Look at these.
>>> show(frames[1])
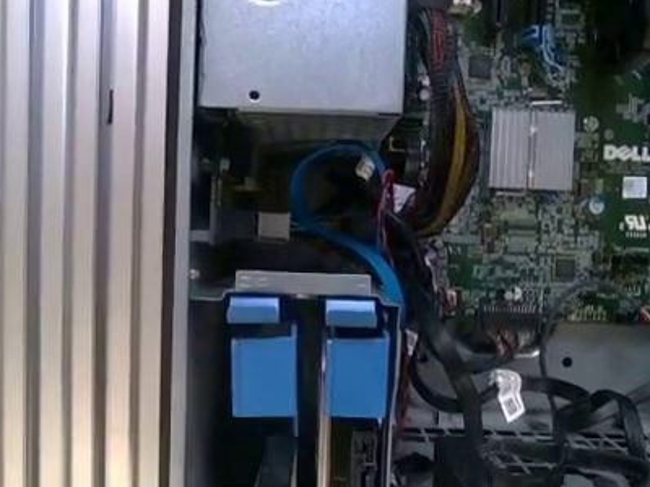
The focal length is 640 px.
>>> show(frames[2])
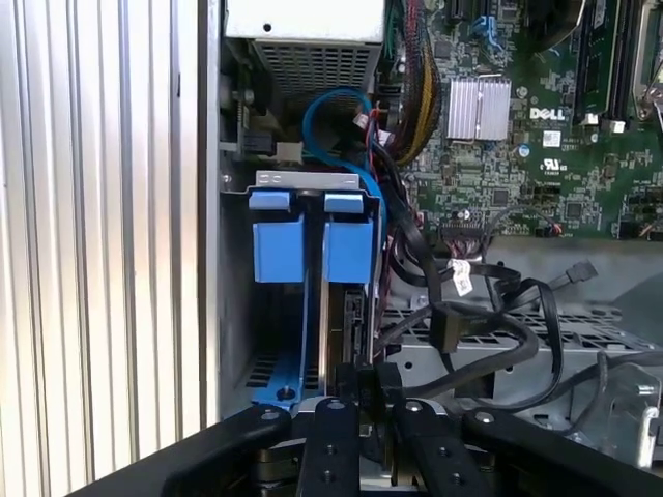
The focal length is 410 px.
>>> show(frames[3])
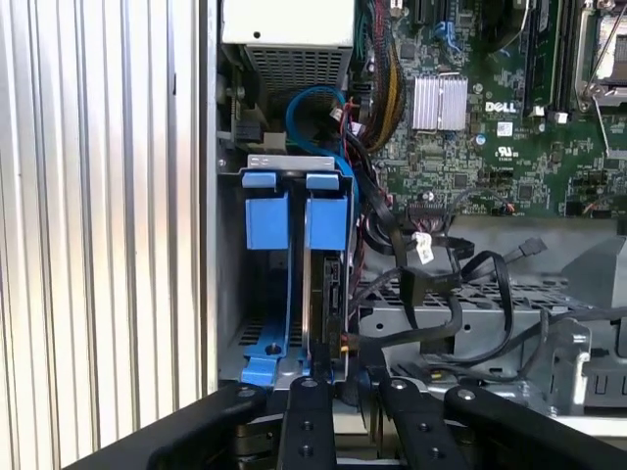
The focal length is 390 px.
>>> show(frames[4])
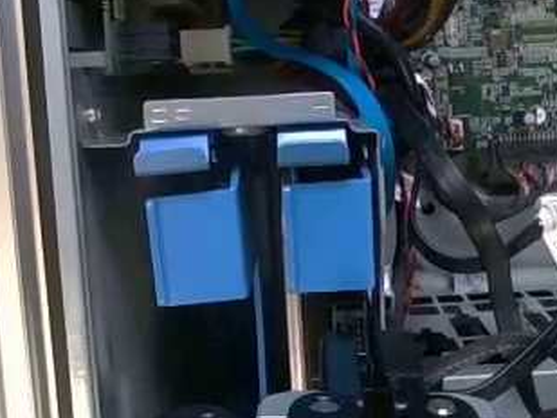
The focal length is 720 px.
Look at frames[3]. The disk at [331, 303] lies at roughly 21 centimetres from the camera.
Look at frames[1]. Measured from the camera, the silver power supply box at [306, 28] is 20 centimetres away.
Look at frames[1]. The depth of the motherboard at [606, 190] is 35 centimetres.
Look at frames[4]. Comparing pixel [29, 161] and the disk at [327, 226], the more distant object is pixel [29, 161].
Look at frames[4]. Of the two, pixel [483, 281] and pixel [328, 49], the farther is pixel [483, 281].
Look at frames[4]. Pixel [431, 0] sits 22 centimetres from the camera.
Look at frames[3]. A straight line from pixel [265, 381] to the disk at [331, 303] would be 5 centimetres long.
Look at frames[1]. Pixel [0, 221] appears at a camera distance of 36 centimetres.
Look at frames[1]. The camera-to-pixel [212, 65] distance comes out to 20 centimetres.
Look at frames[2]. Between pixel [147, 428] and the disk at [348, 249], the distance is 29 centimetres.
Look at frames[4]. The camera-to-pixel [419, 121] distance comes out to 21 centimetres.
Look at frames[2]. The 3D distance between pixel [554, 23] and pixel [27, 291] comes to 44 centimetres.
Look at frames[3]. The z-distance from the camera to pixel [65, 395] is 38 centimetres.
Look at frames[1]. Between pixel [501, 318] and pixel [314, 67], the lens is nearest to pixel [314, 67].
